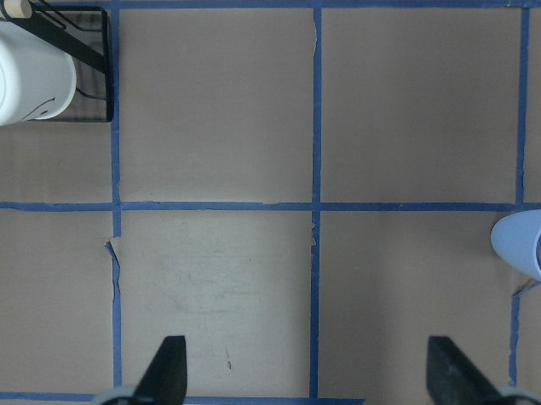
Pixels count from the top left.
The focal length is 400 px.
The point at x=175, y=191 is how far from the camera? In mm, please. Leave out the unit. 477
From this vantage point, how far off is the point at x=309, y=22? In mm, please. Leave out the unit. 465
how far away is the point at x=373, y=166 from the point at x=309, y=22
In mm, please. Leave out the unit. 186
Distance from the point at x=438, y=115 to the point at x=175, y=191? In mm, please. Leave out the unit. 325
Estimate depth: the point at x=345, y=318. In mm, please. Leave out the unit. 476
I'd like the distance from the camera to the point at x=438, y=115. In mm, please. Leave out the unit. 465
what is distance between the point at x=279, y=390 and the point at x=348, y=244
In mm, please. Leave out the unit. 197
